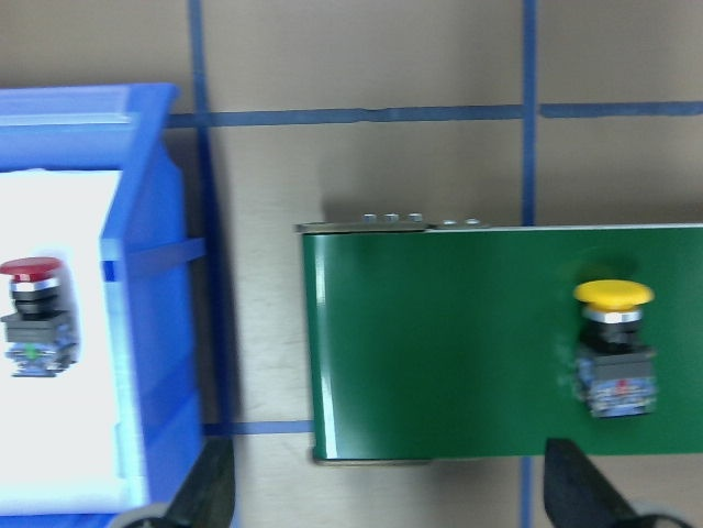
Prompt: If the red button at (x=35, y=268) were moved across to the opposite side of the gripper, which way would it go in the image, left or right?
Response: right

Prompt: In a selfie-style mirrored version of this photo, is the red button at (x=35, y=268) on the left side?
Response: no

